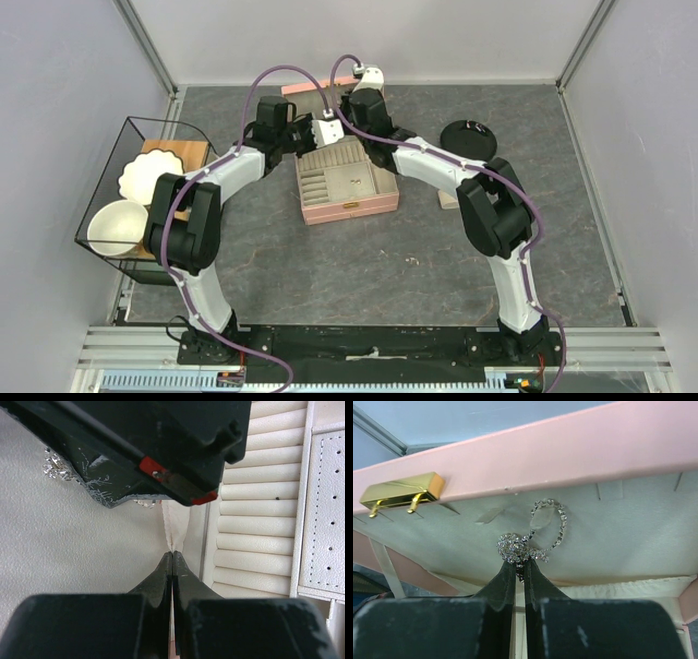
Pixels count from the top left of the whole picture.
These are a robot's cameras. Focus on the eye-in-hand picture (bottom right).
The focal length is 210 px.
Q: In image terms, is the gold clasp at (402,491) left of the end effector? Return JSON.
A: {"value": true}
